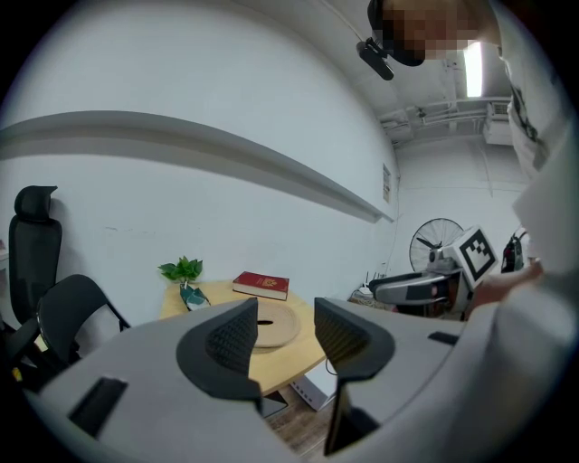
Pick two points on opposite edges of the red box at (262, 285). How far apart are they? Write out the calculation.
True span ≈ 28.0 cm
Endpoints: (233, 280), (288, 290)
Apparent span = √((288 − 233)² + (290 − 280)²) = 56 px
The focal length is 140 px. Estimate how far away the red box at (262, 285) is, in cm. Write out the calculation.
Distance = focal length × true span ÷ apparent span = 140 × 28.0 ÷ 56 = 70.0 cm
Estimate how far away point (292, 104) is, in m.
0.708
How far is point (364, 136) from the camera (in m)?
1.334
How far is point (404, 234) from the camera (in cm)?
216.3
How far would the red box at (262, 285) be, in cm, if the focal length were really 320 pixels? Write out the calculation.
Distance = focal length × true span ÷ apparent span = 320 × 28.0 ÷ 56 = 160.0 cm
